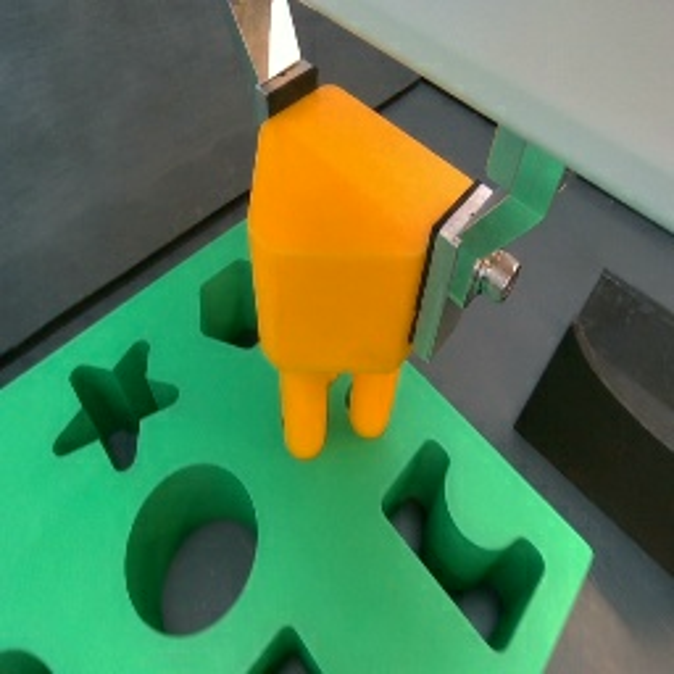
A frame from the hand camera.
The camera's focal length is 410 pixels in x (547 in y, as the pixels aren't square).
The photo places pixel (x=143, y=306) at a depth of two hundred twenty-nine millimetres.
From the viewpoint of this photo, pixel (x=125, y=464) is two hundred thirty millimetres away.
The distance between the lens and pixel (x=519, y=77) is sixty-six millimetres.
